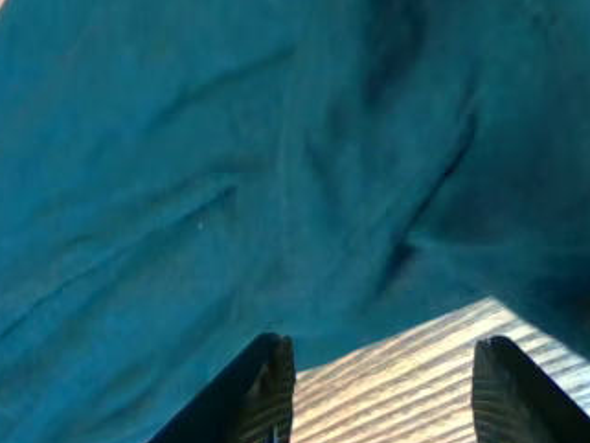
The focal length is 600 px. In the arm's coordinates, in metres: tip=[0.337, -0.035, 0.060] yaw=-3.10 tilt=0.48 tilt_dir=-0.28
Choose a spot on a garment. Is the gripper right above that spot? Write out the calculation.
Garment: pixel (355, 94)
Where the gripper would land: (491, 226)
Error right in the image ≈ -0.037 m
Error up in the image ≈ 0.030 m
Image right, in the arm's axes = (cos(yaw), sin(yaw)) = (cos(-3.10), sin(-3.10)) = (-0.999, -0.042)
Image up, in the arm's axes = (-sin(yaw), cos(yaw)) = (0.042, -0.999)
Move = error right × image right + error up × image up = -0.037 × (-0.999, -0.042) + 0.030 × (0.042, -0.999) = (0.038, -0.028) m
Goal = tip + move = (0.337, -0.035) + (0.038, -0.028) = (0.375, -0.063) m
Distance to move = √(0.038² + (-0.028)²) = 0.047 m
Lined up (within 0.02 m)? 0.047 ≥ 0.02, so no
